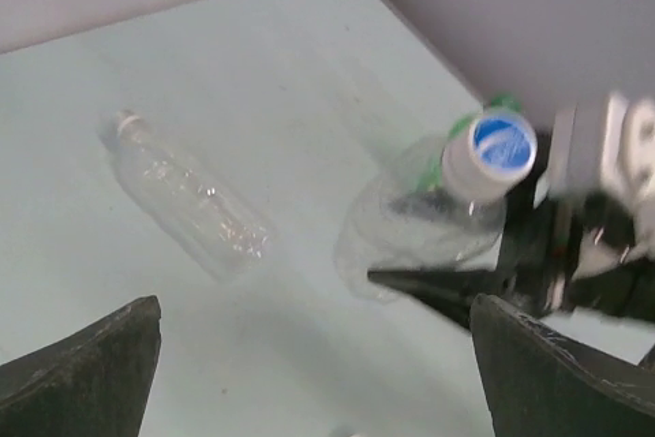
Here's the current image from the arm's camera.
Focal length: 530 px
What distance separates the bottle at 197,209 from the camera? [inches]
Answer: 22.1 in
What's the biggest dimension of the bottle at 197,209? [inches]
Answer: 8.2 in
